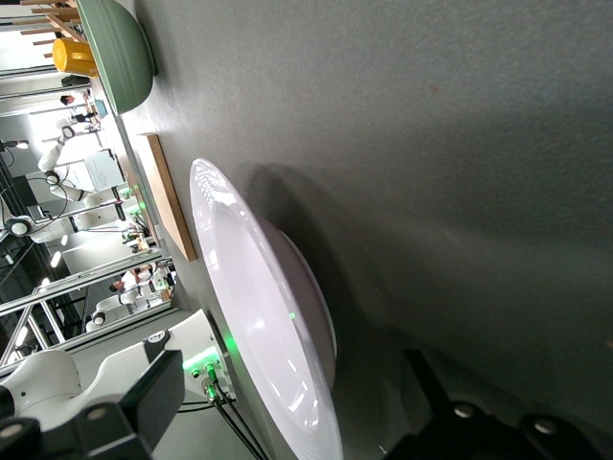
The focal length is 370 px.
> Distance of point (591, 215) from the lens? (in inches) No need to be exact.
Approx. 3 inches
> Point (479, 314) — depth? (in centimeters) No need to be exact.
Approx. 11 centimeters
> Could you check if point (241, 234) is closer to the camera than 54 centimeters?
Yes
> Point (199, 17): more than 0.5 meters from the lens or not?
No
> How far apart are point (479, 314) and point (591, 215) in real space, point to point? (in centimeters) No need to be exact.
Approx. 5 centimeters
